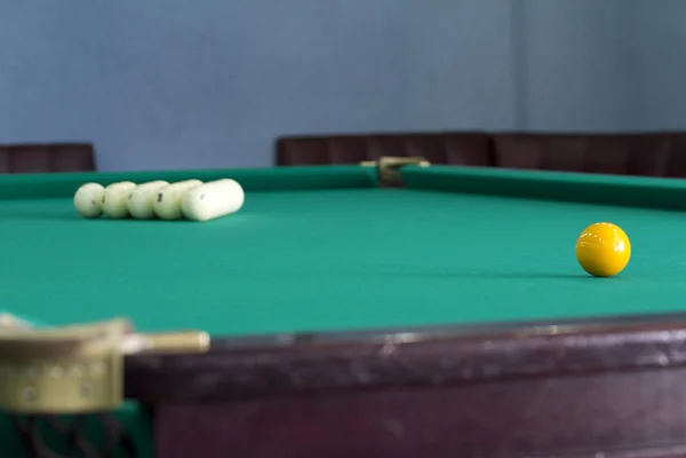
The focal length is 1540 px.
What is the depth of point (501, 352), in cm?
167.5
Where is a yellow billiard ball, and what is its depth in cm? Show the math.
Position in the image: (603, 250)
Opposite edges: (581, 233), (624, 267)
Size in pixels = √((624 - 581)² + (267 - 233)²) = 55 px
Actual size ≈ 7.4 cm
Depth = focal length · actual size / size in pixels = 1540 · 7.4 / 55 = 207.2 cm
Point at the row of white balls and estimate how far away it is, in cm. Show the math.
Position in the image: (160, 199)
Opposite edges: (74, 202), (244, 198)
Size in pixels = √((244 - 74)² + (202 - 198)²) = 170 px
Actual size ≈ 30.1 cm
Depth = focal length · actual size / size in pixels = 1540 · 30.1 / 170 = 272.7 cm
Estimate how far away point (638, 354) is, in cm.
170.7
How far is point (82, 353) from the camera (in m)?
1.60
